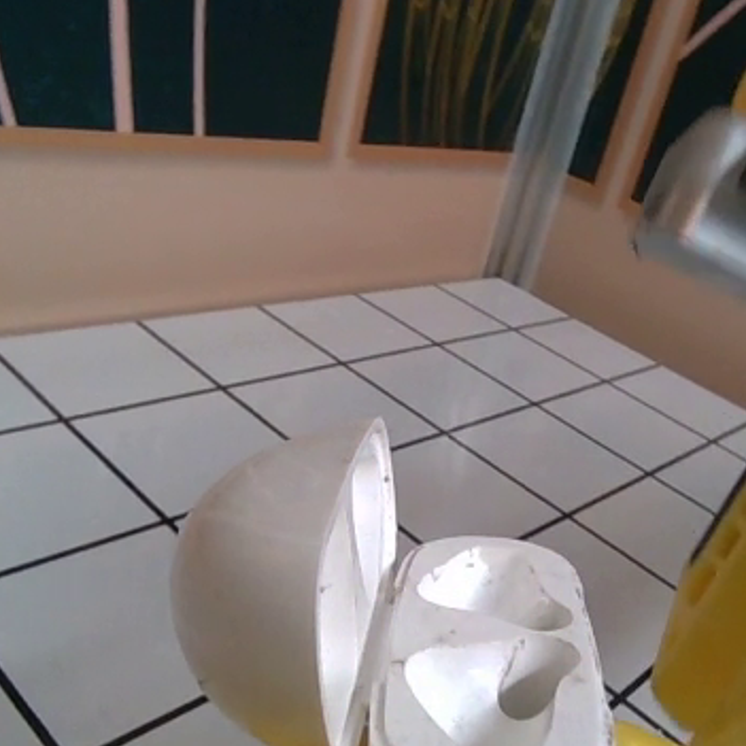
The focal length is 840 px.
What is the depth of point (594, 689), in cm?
7.4
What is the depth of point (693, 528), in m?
0.518
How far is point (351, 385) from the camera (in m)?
0.565
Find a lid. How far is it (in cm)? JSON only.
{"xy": [283, 560], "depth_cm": 6.6}
